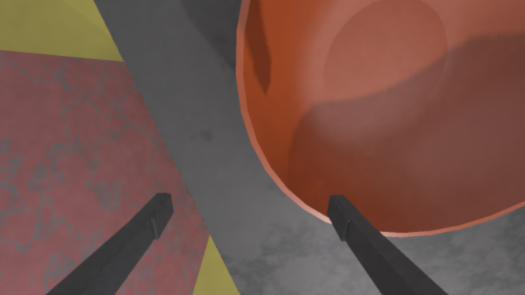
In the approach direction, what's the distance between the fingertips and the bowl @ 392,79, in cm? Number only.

6.3

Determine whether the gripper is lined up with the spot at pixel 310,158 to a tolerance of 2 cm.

No

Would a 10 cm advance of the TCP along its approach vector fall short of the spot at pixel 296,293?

No

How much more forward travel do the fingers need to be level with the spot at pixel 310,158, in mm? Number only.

43

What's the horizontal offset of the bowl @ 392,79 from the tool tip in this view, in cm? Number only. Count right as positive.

9.2

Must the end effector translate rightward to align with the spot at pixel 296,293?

Yes

